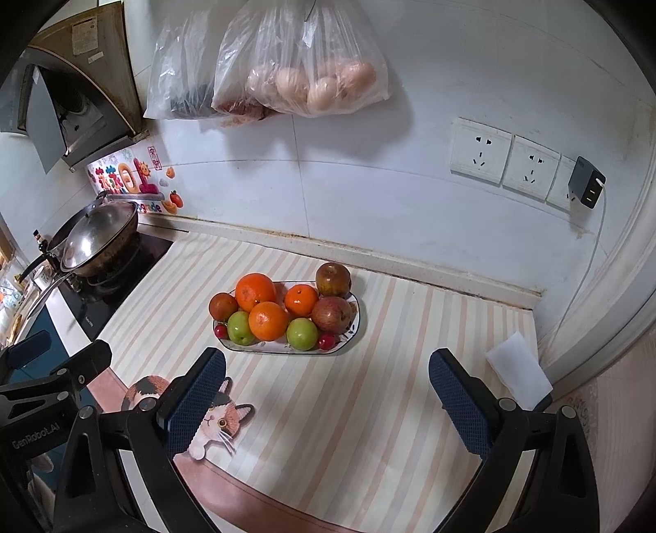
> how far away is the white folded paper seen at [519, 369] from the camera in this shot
Roughly 13.3 inches from the viewpoint.
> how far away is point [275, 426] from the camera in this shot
Roughly 13.4 inches from the viewpoint.
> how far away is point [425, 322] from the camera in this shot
Roughly 17.5 inches from the viewpoint.
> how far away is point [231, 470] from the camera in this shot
Roughly 11.2 inches from the viewpoint.
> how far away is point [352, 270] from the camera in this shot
Roughly 21.7 inches from the viewpoint.
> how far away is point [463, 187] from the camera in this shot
Roughly 13.5 inches from the viewpoint.
